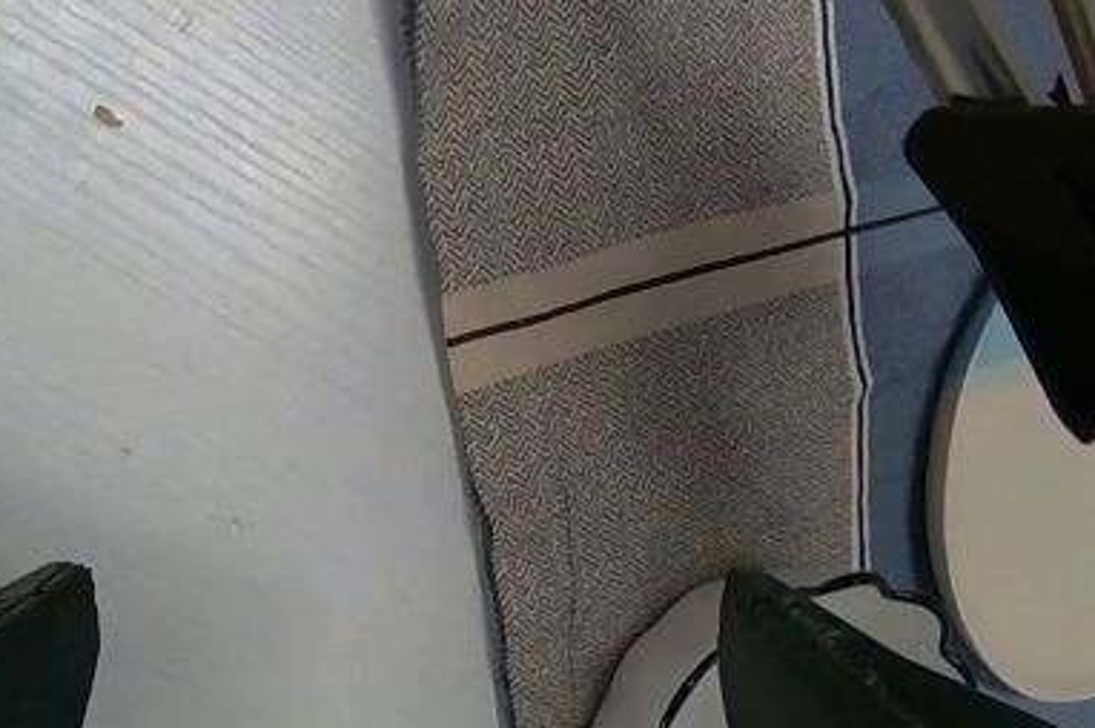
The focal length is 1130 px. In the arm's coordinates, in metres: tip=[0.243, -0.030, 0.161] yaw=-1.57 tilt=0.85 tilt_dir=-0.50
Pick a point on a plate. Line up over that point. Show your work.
Plate: pixel (1067, 586)
Going straight down, the gripper lands at: (136, 443)
Offset right in the image ≈ 0.358 m
Offset up in the image ≈ -0.080 m
Image right, in the arm's axes = (cos(yaw), sin(yaw)) = (cos(-1.57), sin(-1.57)) = (0.001, -1.000)
Image up, in the arm's axes = (-sin(yaw), cos(yaw)) = (1.000, 0.001)
Move = offset right × image right + offset up × image up = 0.358 × (0.001, -1.000) + (-0.080) × (1.000, 0.001) = (-0.080, -0.358) m
New position = tip + move = (0.243, -0.030) + (-0.080, -0.358) = (0.163, -0.388) m
Length of the move = √((-0.080)² + (-0.358)²) = 0.367 m
Lined up before the move (within 0.02 m)? 0.367 ≥ 0.02, so no
